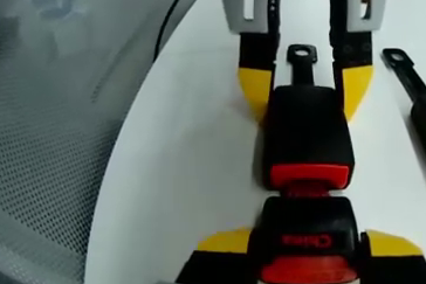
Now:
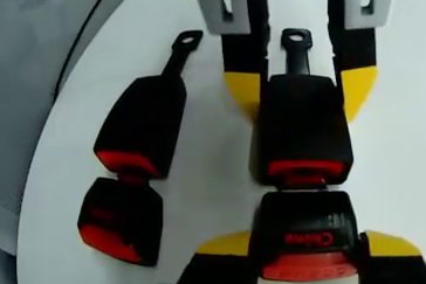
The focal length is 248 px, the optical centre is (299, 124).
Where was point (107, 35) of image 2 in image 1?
[185, 41]
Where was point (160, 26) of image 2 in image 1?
hidden
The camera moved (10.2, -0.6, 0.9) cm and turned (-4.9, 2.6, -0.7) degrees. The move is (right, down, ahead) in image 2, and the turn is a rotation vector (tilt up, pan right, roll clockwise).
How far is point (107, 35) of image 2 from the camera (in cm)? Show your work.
Match in image 1: (185, 41)
Lens distortion: too large to triangulate
Depth ≈ 22.8 cm
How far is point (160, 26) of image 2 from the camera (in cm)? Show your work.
Match in image 1: hidden, so can't triangulate
Depth ≈ 23.5 cm
